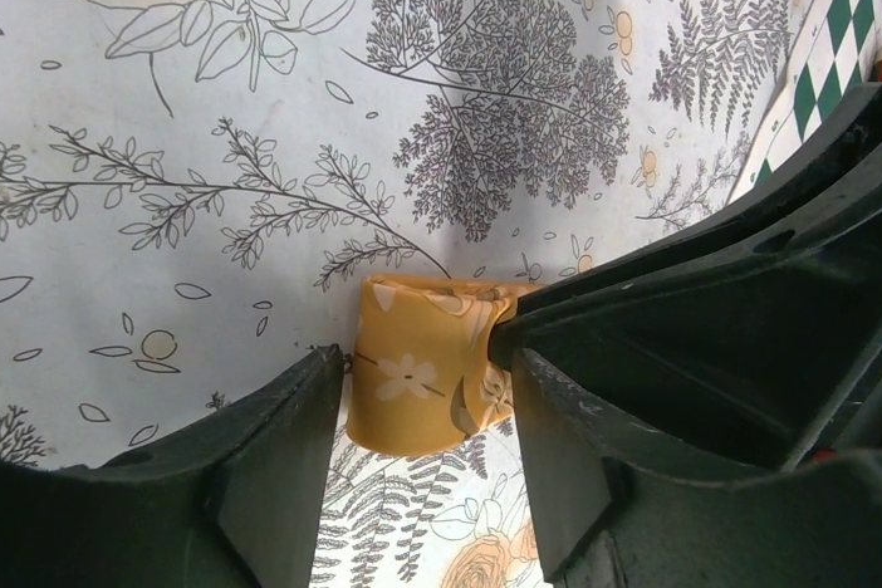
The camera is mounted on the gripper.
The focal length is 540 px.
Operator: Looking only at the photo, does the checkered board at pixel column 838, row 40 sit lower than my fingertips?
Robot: no
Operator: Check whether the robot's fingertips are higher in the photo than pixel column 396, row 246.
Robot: no
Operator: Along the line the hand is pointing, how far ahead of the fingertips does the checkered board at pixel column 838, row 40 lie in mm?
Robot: 283
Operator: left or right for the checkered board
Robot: right
